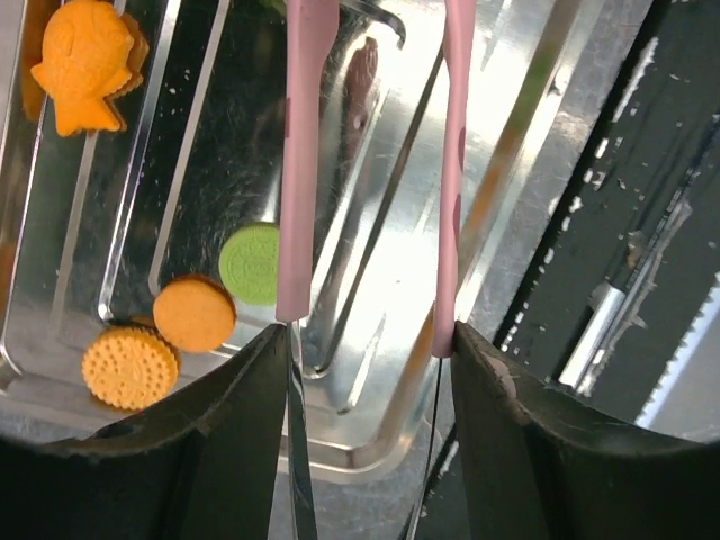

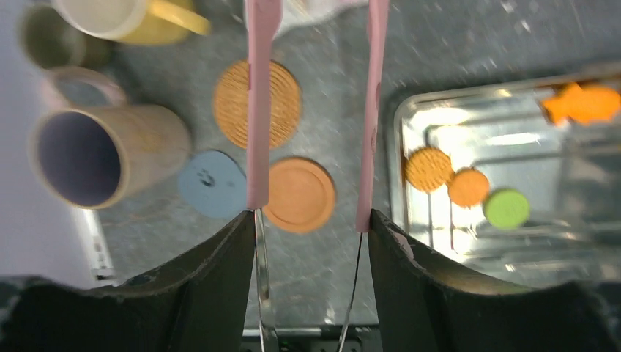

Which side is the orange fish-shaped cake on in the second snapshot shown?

right

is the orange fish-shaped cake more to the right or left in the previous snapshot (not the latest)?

left

